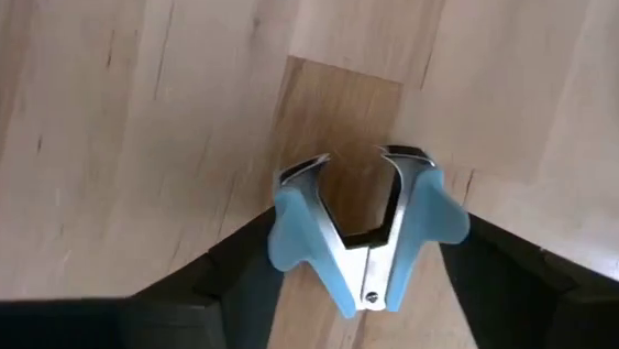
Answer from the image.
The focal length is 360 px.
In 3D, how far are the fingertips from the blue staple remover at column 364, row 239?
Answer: 0.3 in
